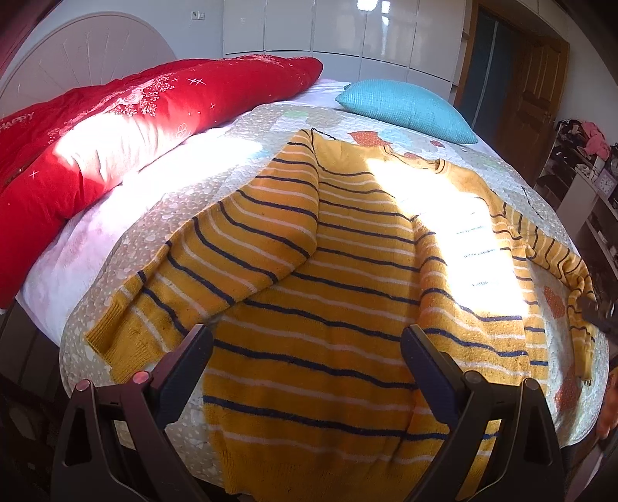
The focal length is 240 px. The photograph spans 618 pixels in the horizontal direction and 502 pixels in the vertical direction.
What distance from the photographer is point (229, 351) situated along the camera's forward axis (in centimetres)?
15.0

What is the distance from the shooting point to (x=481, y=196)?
0.332 m

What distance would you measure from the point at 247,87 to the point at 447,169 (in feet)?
1.731

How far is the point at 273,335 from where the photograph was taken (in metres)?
0.163

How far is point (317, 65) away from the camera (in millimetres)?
969

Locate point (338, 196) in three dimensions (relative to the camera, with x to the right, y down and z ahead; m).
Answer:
(0.038, -0.072, 0.304)

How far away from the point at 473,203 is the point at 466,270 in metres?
0.133

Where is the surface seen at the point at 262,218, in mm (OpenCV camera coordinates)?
(-50, -36, 255)

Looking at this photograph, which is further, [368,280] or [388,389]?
[368,280]

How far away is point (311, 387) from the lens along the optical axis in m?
0.138

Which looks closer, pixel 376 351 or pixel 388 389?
pixel 388 389

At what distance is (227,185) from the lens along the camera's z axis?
0.314 meters

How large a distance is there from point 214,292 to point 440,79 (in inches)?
92.69

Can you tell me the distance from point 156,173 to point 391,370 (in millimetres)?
448

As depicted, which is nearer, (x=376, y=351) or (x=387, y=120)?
(x=376, y=351)

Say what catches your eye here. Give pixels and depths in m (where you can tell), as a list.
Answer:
- wooden door (538,89)
- yellow sweater (348,278): 0.212 m
- red duvet (116,127)
- quilted bed cover (162,216): 0.264 m
- white headboard (89,58)
- teal pillow (406,104): 0.526 m

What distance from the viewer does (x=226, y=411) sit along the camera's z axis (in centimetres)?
12.2

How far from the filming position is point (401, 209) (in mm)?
287
